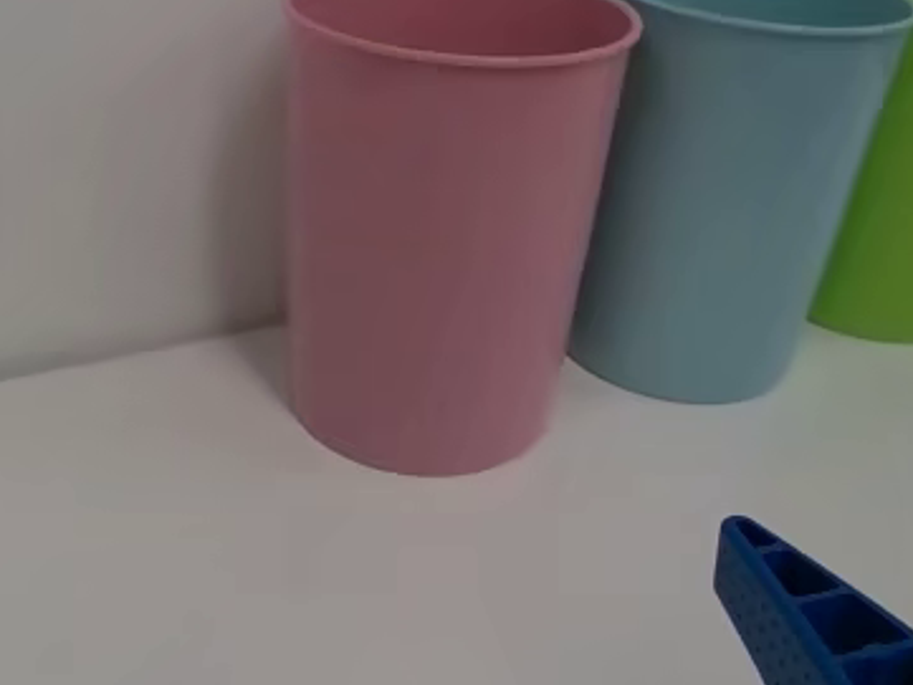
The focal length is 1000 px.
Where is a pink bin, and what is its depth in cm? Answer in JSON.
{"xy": [446, 173], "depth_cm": 42.2}
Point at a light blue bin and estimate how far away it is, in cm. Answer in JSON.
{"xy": [742, 127], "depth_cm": 48.5}
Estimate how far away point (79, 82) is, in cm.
50.7
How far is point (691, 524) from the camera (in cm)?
48.4
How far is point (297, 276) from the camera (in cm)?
50.0
